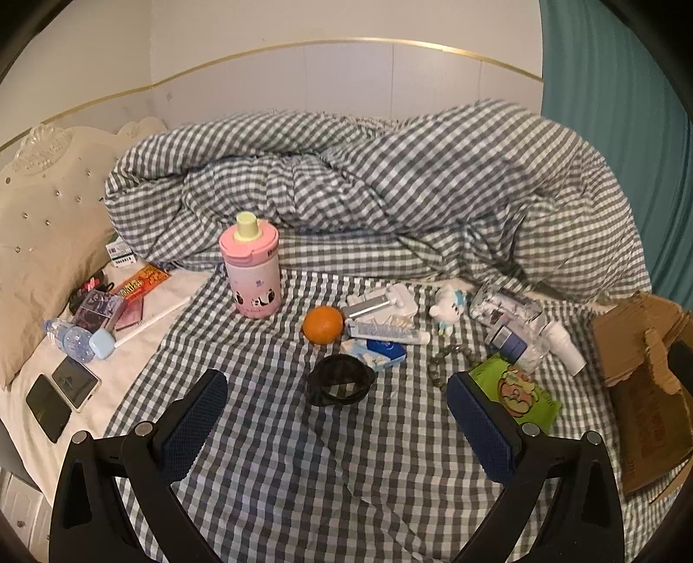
[request] Teleop here, how wide is the pink bottle so I can set the jaws? Answer in cm.
[reply] 7.8
[request] Measure the straight-line distance from the blue-white tissue pack near (381, 353) to the toothpaste tube near (386, 332). Answer in cm.
[reply] 2.9
[request] The blue-white tissue pack or the checked sheet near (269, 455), which one's closer?
[reply] checked sheet
[request] How far from the camera would you say the toothpaste tube is? Answer in cm.
[reply] 34.6
[request] Where along the depth axis is the pink bottle, counting from the camera? Answer in cm.
[reply] 35.9
